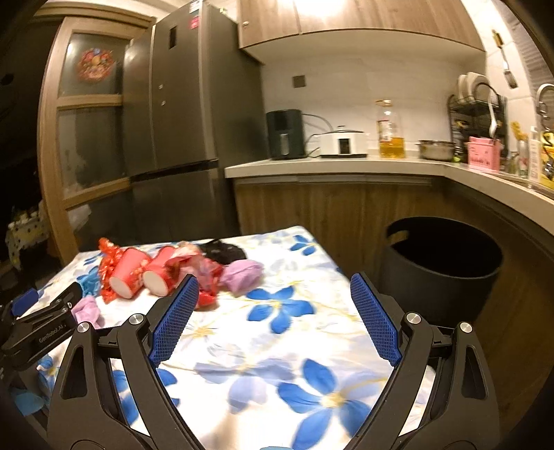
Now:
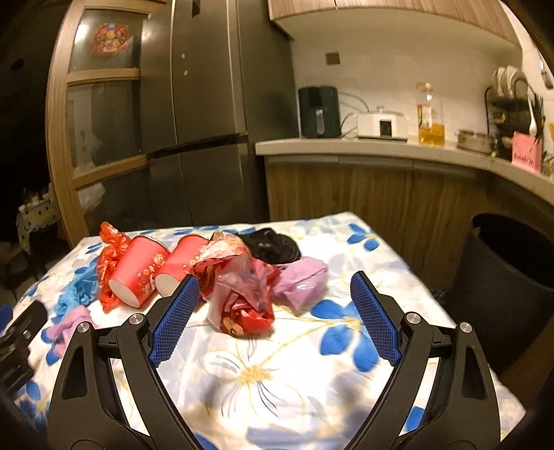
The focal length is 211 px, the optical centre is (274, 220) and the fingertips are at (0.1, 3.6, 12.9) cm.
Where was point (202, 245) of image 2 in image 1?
[173, 251]
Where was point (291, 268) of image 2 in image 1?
[232, 265]
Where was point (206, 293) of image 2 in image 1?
[176, 282]
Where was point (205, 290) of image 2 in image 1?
[174, 277]
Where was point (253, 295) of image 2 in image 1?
[203, 281]
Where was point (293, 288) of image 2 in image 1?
[231, 278]
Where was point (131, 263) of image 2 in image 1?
[125, 267]
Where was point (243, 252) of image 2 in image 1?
[198, 253]
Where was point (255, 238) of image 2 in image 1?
[210, 246]
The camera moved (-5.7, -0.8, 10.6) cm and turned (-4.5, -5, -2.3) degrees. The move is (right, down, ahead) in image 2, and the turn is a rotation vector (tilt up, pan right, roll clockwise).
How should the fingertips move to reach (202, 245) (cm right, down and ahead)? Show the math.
Match in image 1: (173, 251)
Lens distortion: too large to triangulate
Depth by eye ≈ 24.8 cm
Right of the camera ≈ -8.9 cm
Down from the camera ≈ 3.2 cm
Offset = (right, down, depth) - fingertips = (-8.9, 3.2, 24.8) - (0.1, 3.6, 12.9) = (-9.0, -0.4, 11.9) cm
Would the fingertips close on that exact spot? no
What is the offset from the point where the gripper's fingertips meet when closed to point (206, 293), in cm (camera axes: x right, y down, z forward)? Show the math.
Match in image 1: (176, 282)
Lens distortion: too large to triangulate
Depth by eye ≈ 19.8 cm
Right of the camera ≈ -6.9 cm
Down from the camera ≈ 7.4 cm
Offset = (right, down, depth) - fingertips = (-6.9, 7.4, 19.8) - (0.1, 3.6, 12.9) = (-7.0, 3.8, 6.9) cm
Would the fingertips close on that exact spot? no
